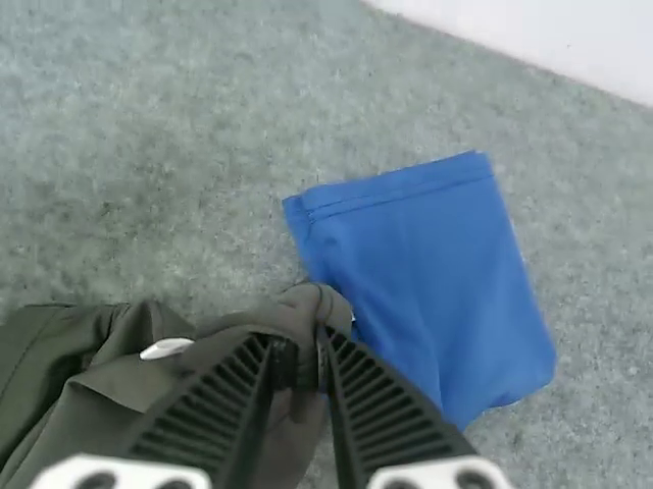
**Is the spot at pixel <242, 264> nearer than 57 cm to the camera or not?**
yes

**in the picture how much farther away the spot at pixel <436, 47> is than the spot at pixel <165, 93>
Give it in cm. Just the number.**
8.8

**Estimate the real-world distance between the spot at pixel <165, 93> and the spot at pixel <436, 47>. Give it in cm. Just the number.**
22.0

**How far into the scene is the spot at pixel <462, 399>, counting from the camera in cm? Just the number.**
26.1

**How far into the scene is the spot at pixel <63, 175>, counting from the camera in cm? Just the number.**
25.7

